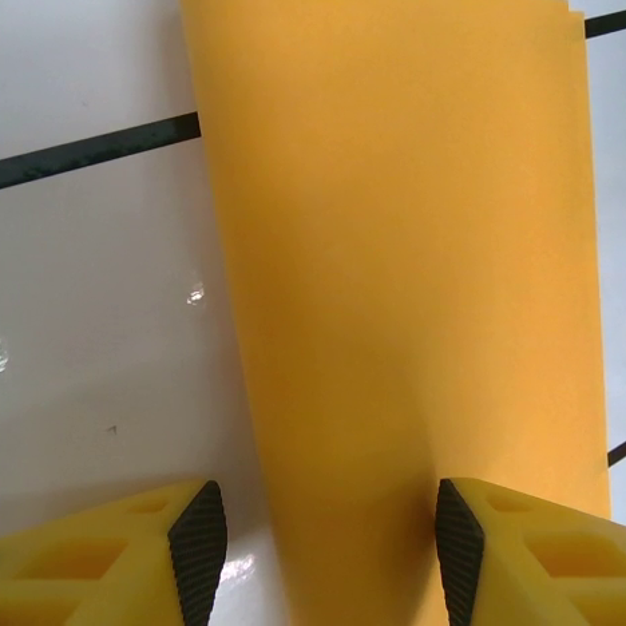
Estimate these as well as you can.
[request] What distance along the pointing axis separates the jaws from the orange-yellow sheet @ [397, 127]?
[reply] 30mm
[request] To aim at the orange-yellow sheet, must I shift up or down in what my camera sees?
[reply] Up
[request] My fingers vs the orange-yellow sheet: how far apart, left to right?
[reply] Right 12mm
